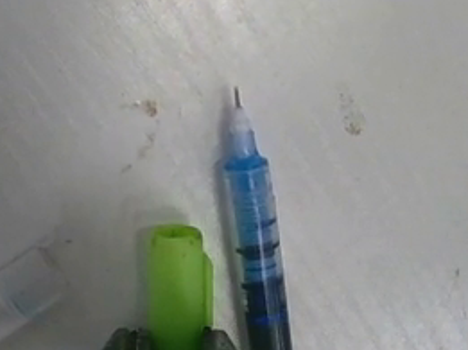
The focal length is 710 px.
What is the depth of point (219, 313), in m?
0.153
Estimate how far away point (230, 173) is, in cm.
14.0
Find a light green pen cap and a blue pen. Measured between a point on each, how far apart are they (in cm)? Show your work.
Light green pen cap: pixel (182, 288), depth ≈ 14.2 cm
Blue pen: pixel (244, 167), depth ≈ 13.9 cm
Gap in the image plane ≈ 2.7 cm
Depth gap = 14.2 - 13.9 = 0.3 cm
Straight-line distance = √(gap in the image plane² + depth gap²) = √(2.7² + 0.3²) = 2.7 cm
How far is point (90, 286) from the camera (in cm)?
14.6
